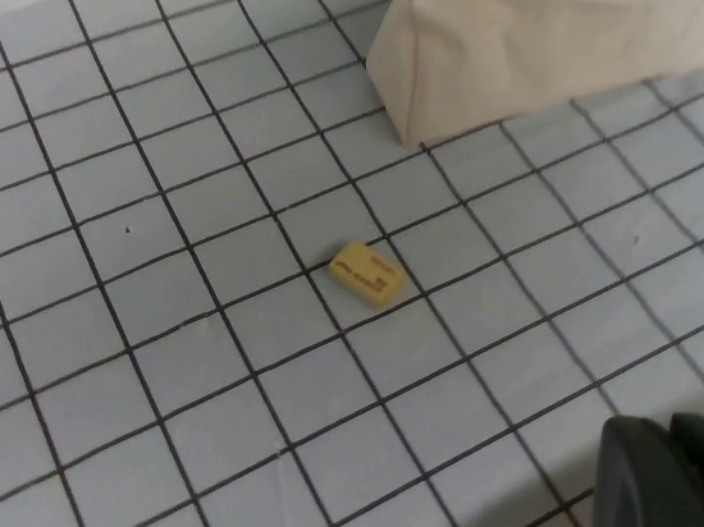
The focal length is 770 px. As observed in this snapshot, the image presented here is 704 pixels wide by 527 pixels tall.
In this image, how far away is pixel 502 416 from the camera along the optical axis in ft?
1.28

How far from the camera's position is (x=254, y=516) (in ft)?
1.18

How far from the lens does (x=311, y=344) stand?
404mm

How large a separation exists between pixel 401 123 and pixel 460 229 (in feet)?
0.25

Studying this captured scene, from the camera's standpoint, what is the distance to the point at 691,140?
1.627 feet

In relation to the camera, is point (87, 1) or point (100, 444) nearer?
point (100, 444)

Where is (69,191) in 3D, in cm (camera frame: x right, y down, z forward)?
(-15.9, -4.1, 44.2)

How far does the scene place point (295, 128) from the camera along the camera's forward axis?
1.558 feet

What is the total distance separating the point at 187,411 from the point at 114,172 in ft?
0.50

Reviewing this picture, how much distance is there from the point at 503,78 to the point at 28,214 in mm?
274

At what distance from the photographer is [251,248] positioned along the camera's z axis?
429 mm

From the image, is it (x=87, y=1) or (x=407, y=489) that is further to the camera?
(x=87, y=1)

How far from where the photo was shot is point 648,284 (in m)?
0.44

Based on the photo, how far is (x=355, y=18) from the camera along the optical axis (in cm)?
52.6

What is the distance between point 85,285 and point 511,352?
0.23 metres

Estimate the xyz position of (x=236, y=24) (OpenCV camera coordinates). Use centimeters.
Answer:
(-7.5, -15.5, 51.3)

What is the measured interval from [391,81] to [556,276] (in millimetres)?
148

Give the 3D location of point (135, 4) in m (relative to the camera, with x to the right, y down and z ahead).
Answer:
(-0.141, -0.168, 0.514)

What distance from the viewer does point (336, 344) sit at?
0.41m

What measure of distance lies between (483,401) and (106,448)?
187 millimetres
